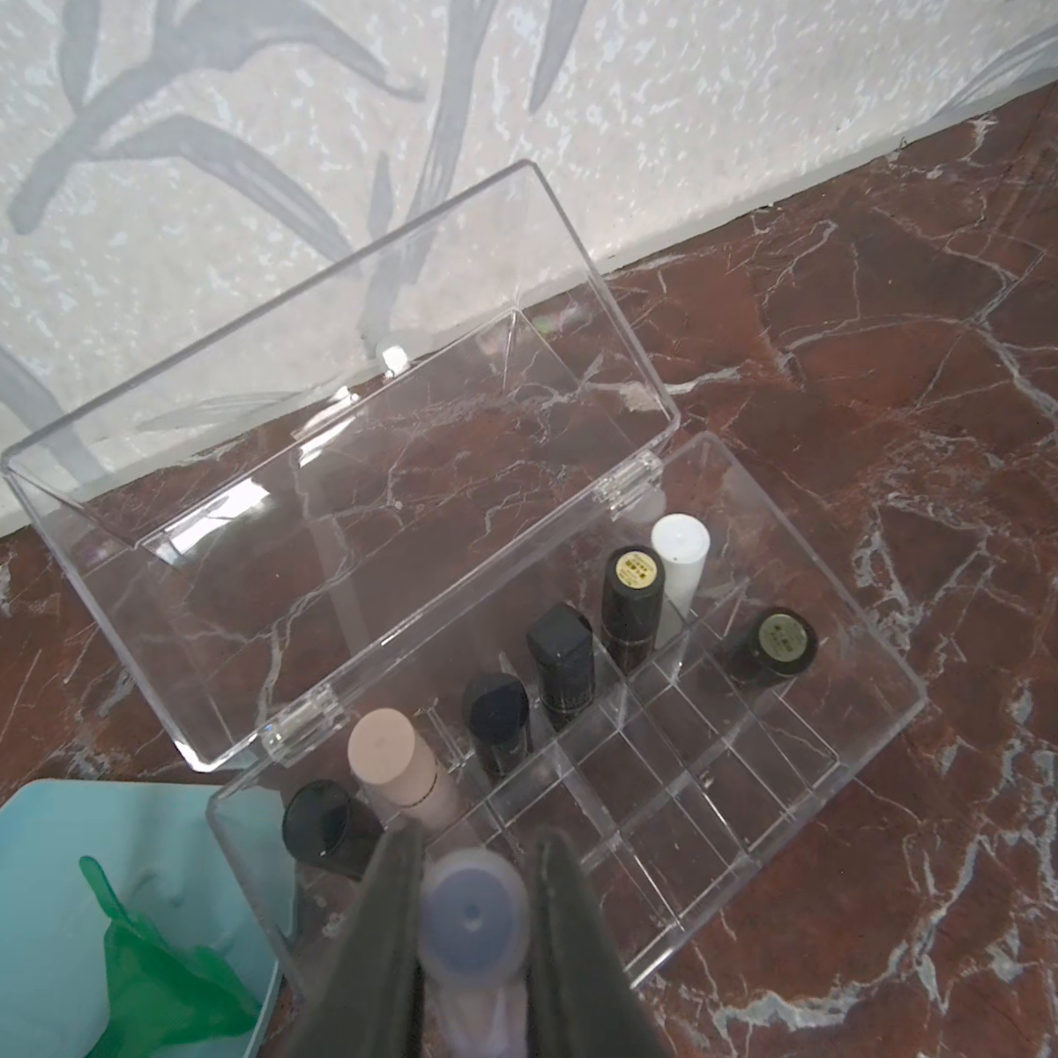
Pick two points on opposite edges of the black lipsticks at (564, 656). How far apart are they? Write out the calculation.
Real size ≈ 3.8 cm
Edge pixels: (552, 607), (580, 715)
Apparent size = √((580 - 552)² + (715 - 607)²) = 112 px
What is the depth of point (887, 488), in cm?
28.0
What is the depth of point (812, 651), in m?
0.17
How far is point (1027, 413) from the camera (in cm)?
29.0
